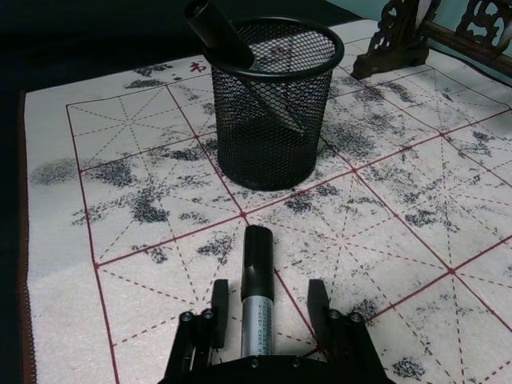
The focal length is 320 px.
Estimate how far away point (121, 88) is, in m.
0.327
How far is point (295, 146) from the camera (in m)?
0.219
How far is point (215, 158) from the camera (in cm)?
26.7
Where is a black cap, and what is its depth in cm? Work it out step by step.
Pixel: (258, 243)
Edge pixels: (243, 263), (272, 263)
Span in pixels = 272 - 243 = 29 px
Actual span ≈ 1.7 cm
Depth = focal length · actual span / span in pixels = 320 · 1.7 / 29 = 18.8 cm
